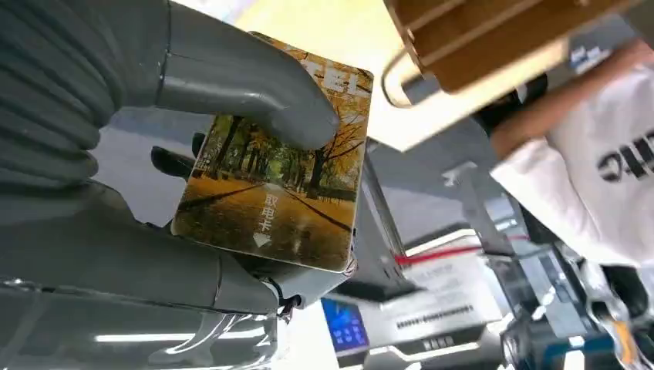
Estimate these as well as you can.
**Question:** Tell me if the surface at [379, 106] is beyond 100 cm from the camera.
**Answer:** No.

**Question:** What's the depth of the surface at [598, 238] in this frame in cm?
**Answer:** 67.4

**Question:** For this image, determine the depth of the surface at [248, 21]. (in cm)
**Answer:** 29.2

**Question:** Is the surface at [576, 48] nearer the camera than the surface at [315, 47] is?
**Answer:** No.

